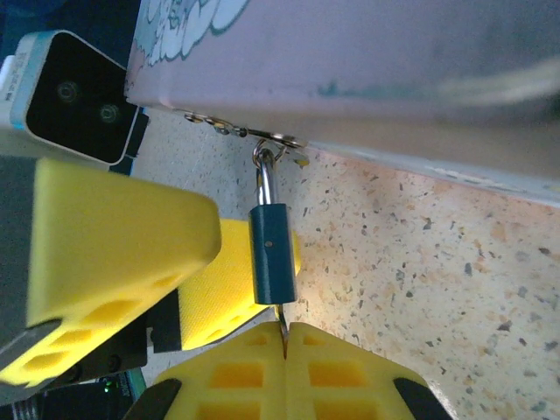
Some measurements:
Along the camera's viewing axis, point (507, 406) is 7.6 cm out.
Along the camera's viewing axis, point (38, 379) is 8.7 cm out.
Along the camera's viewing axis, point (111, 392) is 33.3 cm out.
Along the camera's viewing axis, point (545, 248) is 7.5 cm out.
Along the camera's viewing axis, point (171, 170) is 33.9 cm out.
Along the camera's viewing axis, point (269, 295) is 8.1 cm out.
